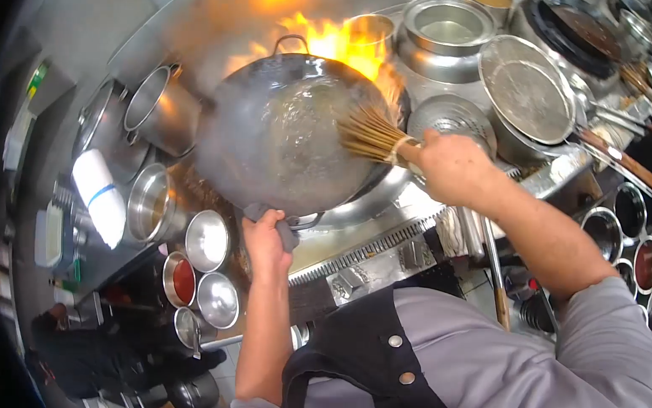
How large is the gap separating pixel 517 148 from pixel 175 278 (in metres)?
1.079

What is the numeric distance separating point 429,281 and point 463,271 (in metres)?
0.181

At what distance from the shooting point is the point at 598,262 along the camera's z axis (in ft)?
0.543

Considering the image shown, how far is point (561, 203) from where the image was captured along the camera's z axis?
54.88 inches

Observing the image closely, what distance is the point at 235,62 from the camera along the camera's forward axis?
578mm

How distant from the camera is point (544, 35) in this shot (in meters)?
0.505

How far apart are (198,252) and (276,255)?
1.383 ft

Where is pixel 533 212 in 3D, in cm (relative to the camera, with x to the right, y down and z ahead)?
(23.1, 1.4, 22.6)

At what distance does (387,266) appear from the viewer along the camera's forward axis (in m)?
0.574

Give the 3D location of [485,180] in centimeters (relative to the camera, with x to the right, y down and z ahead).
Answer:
(17.7, -2.4, 25.1)

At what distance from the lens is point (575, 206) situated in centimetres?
113.6

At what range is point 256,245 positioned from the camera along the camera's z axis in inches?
14.91

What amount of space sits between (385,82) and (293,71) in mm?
241

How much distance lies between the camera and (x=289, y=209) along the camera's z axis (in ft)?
1.573

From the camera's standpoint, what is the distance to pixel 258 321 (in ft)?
1.124

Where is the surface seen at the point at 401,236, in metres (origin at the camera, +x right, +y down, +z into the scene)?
(0.188, 0.083, 0.628)

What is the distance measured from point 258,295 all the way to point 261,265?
0.044 m

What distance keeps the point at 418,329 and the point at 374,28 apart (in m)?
0.813
